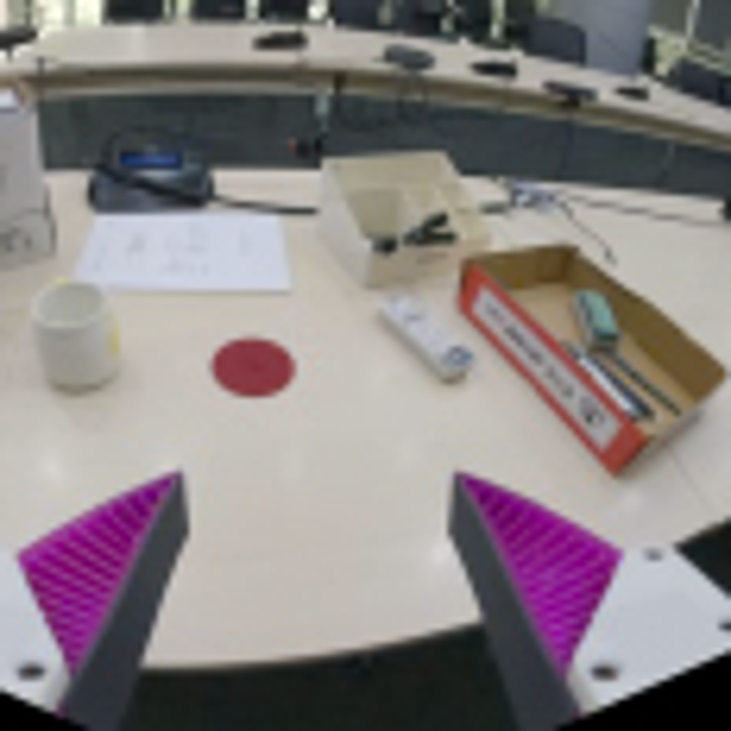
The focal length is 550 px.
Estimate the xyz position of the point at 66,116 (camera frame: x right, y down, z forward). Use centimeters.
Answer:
(-137.1, -109.8, 205.9)

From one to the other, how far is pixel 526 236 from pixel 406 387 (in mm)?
485

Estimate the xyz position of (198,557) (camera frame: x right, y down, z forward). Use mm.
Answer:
(-133, 163, 422)

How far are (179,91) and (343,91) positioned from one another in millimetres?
611

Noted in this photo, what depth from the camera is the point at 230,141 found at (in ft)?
7.904

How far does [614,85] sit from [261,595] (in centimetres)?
318.1

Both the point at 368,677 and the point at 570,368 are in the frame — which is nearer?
the point at 570,368

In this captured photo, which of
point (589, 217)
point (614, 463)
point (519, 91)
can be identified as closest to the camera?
point (614, 463)

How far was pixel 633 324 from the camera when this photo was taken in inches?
28.90

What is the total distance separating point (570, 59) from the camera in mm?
3171

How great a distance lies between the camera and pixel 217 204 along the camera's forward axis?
852 mm

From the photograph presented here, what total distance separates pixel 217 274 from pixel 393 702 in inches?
42.74

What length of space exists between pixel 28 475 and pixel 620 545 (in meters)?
0.568

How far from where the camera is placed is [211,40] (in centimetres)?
194.6

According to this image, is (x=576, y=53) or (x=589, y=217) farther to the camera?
(x=576, y=53)

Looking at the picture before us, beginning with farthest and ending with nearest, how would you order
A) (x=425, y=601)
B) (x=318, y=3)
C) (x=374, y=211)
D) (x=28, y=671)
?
(x=318, y=3) > (x=374, y=211) > (x=425, y=601) > (x=28, y=671)

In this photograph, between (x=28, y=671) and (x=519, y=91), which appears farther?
(x=519, y=91)

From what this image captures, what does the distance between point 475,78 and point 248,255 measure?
1.658 meters

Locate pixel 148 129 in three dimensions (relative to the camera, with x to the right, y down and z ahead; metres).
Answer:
(-0.972, -1.034, 2.159)

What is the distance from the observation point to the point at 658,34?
624.4cm

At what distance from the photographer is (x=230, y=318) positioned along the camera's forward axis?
654 mm

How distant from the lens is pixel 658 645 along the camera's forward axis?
0.242ft

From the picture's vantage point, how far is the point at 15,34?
3.052 meters
